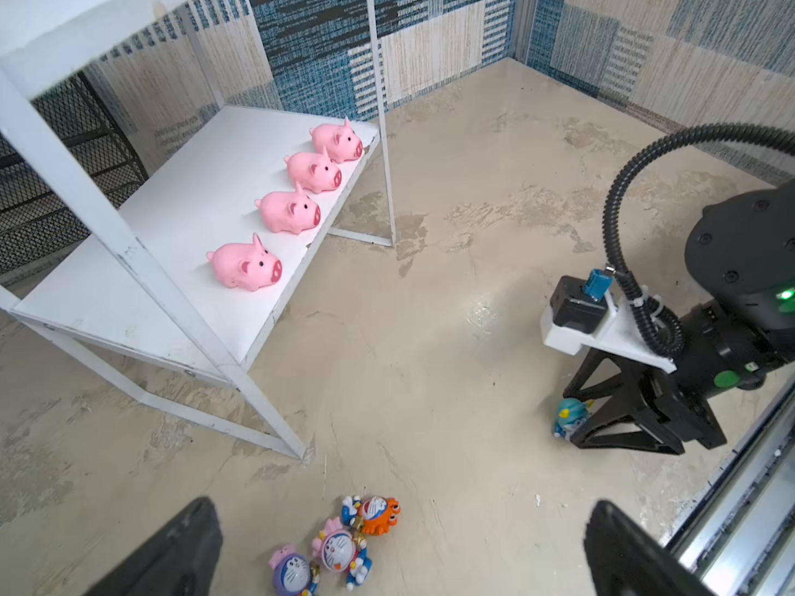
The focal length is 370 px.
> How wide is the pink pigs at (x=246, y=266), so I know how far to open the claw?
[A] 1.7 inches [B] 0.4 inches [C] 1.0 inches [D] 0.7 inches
[A] 1.7 inches
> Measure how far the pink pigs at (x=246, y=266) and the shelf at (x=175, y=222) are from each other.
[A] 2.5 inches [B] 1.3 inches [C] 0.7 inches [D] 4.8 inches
[D] 4.8 inches
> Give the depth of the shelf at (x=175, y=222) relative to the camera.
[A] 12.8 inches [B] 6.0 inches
[A] 12.8 inches
